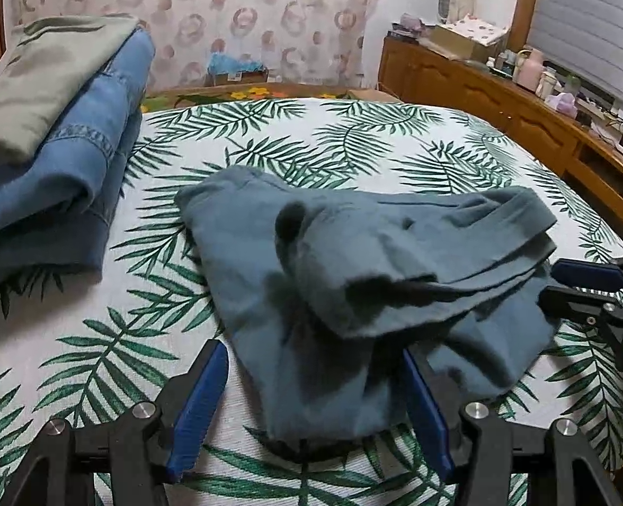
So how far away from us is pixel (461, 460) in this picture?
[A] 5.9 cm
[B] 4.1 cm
A
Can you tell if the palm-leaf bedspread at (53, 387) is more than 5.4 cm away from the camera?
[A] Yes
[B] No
A
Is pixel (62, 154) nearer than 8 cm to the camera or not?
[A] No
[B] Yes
A
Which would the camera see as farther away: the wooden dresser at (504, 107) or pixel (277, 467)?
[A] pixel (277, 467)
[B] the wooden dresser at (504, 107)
B
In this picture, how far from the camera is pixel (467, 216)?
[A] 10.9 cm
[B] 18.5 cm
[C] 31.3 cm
B
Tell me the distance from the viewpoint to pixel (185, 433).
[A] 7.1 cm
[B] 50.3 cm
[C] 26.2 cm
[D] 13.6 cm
A
